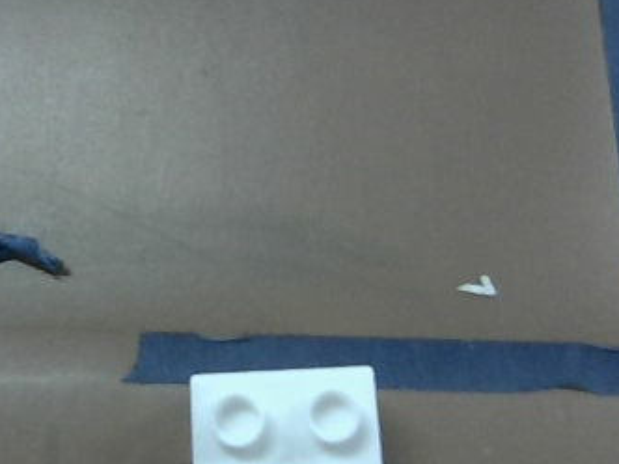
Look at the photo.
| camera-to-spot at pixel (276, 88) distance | 7.3 inches |
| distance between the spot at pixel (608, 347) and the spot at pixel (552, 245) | 0.9 inches |
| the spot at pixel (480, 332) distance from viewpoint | 6.8 inches |
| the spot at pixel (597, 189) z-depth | 7.2 inches |
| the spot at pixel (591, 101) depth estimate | 7.5 inches |
